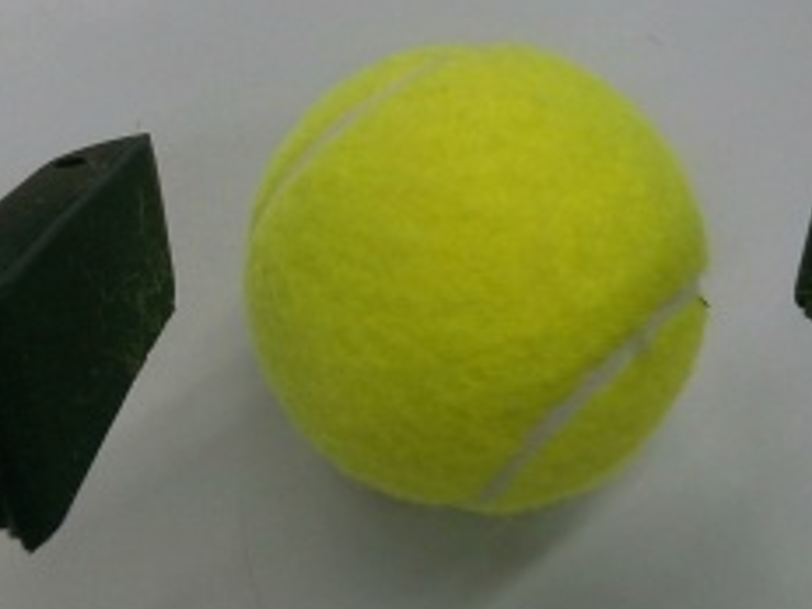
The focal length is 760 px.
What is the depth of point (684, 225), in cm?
9.3
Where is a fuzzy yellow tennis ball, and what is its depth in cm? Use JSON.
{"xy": [477, 257], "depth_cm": 8.2}
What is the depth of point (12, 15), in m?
0.164
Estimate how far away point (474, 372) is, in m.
0.083
